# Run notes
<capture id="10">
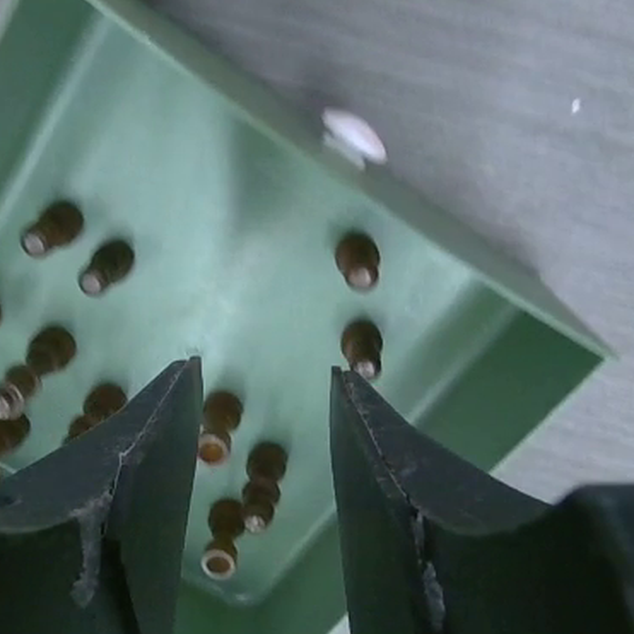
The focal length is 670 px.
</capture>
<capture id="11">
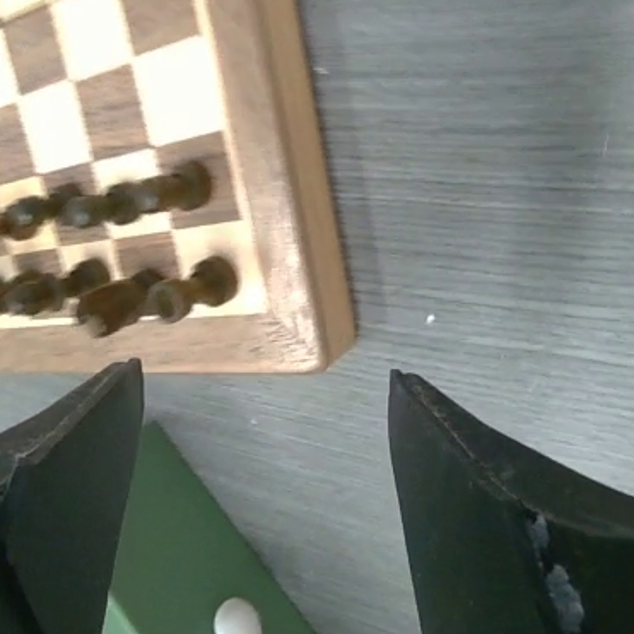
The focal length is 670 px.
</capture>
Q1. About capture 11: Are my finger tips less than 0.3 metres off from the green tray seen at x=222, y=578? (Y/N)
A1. Y

